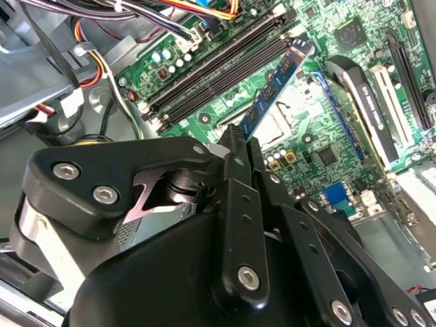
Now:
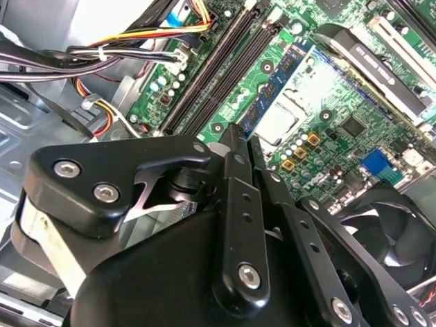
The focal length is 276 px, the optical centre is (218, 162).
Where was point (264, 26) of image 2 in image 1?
[282, 37]
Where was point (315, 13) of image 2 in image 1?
[330, 42]
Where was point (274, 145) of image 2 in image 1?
hidden
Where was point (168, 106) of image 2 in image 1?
[164, 81]
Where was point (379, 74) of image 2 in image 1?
[373, 117]
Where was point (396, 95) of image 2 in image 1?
[379, 139]
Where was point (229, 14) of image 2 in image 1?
[254, 13]
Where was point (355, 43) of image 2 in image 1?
[363, 82]
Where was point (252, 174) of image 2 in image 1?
[251, 175]
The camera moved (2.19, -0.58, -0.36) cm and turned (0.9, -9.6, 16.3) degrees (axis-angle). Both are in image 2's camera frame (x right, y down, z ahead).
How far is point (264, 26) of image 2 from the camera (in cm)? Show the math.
Same point in image 1: (282, 37)
Lens distortion: small
Without the rotation = (282, 37) rotated by (-0.9, 9.6, -16.3) degrees = (292, 17)
Disparity in x = 292 − 264 = 28 px
Pixels from centre = 292 − 218 = 74 px
Depth = (focal length × move right − pixels from centre × move ahead) / disparity = (276 × 2.19 − 74 × (-0.36)) / 28 = (604.44 − (-26.64)) / 28 = 631.08 / 28 = 22.5 cm
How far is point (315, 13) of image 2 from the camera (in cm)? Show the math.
Same point in image 1: (330, 42)
Lens distortion: small
Without the rotation = (330, 42) rotated by (-0.9, 9.6, -16.3) degrees = (345, 3)
Disparity in x = 345 − 315 = 30 px
Pixels from centre = 345 − 218 = 127 px
Depth = (focal length × move right − pixels from centre × move ahead) / disparity = (276 × 2.19 − 127 × (-0.36)) / 30 = (604.44 − (-45.72)) / 30 = 650.16 / 30 = 21.7 cm
